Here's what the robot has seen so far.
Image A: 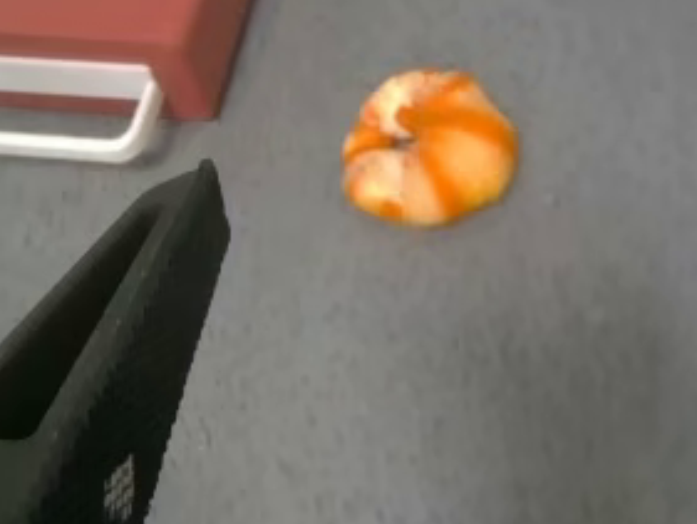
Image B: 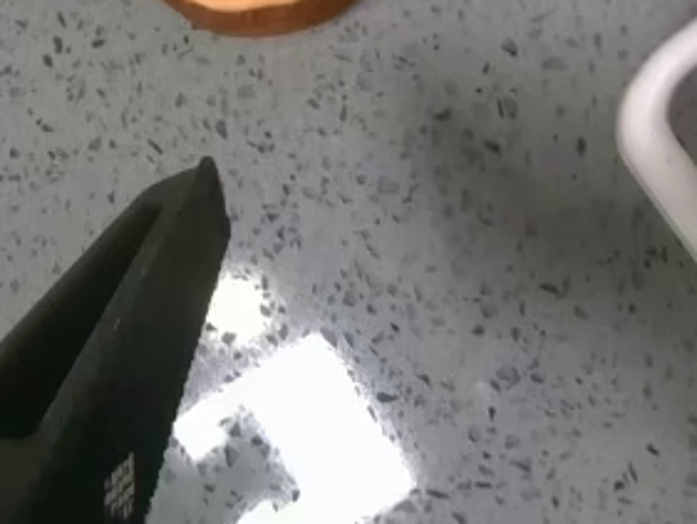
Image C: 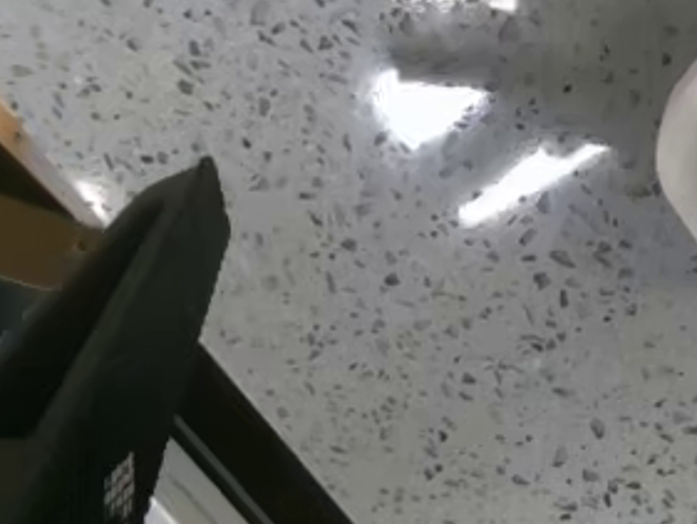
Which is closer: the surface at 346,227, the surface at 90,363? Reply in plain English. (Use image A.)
Comparing how far the surface at 346,227 and the surface at 90,363 are from the camera, the nearer is the surface at 90,363.
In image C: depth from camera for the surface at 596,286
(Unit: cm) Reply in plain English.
The depth of the surface at 596,286 is 16.1 centimetres.
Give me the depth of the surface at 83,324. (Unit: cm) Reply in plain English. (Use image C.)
Relative to the camera, the surface at 83,324 sits at a depth of 9.9 centimetres.
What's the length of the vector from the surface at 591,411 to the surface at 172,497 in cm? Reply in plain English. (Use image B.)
The estimated distance from the surface at 172,497 to the surface at 591,411 is 10.9 centimetres.
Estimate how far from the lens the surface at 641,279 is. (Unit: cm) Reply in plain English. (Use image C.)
The surface at 641,279 has a depth from the camera of 15.7 centimetres.
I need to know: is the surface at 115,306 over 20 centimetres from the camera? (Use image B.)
no
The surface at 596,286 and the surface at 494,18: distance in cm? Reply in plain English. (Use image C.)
A string stretched from the surface at 596,286 to the surface at 494,18 would measure 5.8 centimetres.
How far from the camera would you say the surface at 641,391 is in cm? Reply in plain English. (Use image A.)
Seen from the camera, the surface at 641,391 lies at a depth of 42.2 centimetres.
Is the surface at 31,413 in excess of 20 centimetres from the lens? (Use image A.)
no
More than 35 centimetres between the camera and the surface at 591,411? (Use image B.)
no
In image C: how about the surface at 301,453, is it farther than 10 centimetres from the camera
yes
